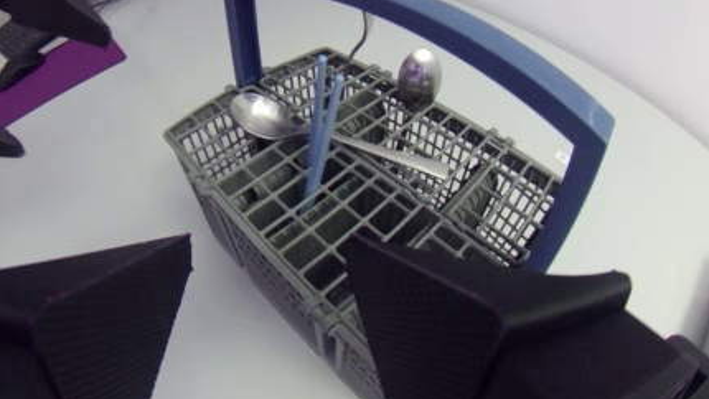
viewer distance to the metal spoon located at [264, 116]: 21.1 centimeters
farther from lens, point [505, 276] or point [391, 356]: point [391, 356]
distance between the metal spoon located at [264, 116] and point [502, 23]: 55.3 centimeters
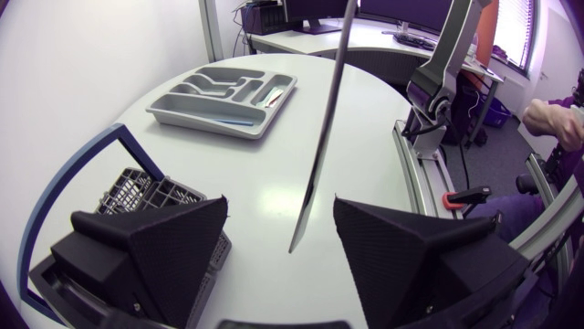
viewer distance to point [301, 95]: 56.7 centimeters
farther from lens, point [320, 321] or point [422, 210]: point [422, 210]
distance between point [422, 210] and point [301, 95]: 42.8 centimeters
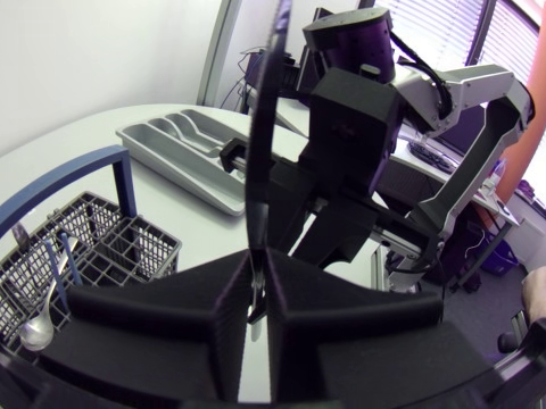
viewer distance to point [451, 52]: 175.2 centimeters
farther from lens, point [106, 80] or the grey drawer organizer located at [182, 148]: point [106, 80]
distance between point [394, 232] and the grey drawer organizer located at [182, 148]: 50.2 centimeters
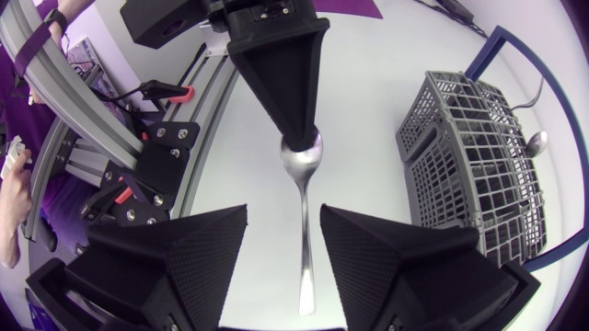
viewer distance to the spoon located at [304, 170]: 13.8 centimeters
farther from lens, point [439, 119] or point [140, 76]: point [140, 76]
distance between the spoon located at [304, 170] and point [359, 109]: 20.7 centimeters
